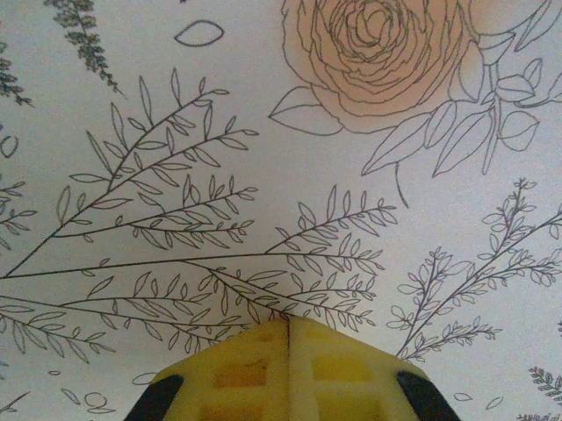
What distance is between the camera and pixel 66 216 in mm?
78

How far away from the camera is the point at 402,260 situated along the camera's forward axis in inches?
3.50

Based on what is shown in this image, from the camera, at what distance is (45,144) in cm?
7.2

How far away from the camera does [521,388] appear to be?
0.110 meters

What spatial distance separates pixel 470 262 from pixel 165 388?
0.260 feet

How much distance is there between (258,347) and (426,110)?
0.064 metres

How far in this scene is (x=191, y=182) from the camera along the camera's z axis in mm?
77

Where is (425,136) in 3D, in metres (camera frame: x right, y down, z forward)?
(0.032, -0.017, 0.078)

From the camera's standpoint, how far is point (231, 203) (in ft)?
0.261

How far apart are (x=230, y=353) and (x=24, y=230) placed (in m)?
0.055

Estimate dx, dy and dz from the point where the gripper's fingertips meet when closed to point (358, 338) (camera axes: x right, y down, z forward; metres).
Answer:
(0.019, 0.002, 0.003)

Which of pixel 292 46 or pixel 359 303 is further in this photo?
pixel 359 303

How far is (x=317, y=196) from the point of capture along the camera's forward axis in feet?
0.265

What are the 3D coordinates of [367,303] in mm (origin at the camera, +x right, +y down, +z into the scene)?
(23, 25, 93)

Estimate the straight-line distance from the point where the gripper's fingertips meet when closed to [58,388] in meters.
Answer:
0.067

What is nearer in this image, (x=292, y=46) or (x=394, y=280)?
(x=292, y=46)

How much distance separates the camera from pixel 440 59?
7.2 cm

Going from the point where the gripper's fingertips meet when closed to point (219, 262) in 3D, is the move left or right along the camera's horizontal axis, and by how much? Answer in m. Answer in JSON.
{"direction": "left", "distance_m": 0.018}

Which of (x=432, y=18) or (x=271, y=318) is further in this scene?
(x=271, y=318)

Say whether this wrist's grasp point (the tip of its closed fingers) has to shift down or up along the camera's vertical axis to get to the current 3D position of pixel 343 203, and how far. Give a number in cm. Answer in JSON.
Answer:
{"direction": "up", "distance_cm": 3.6}

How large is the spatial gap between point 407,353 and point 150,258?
78 millimetres

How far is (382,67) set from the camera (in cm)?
7.2

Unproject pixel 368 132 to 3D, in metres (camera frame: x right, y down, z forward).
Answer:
(0.019, -0.018, 0.076)

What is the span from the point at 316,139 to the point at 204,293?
0.048 meters
